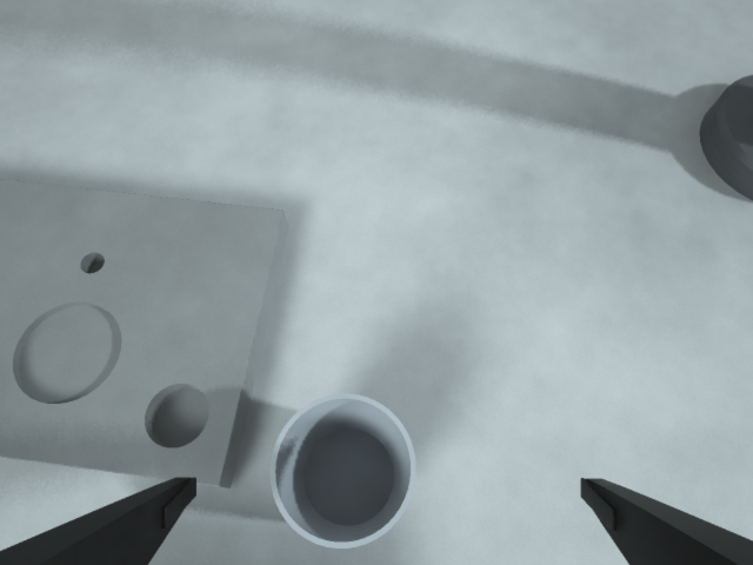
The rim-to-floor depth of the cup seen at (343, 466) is 5 cm.
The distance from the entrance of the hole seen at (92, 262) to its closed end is 1 cm.
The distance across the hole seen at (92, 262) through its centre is 1 cm.
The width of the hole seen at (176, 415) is 3 cm.
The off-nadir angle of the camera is 24°.
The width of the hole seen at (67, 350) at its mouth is 5 cm.
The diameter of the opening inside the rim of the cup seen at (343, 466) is 5 cm.
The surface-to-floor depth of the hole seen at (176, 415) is 1 cm.
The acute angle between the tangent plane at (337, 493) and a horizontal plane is 0°.
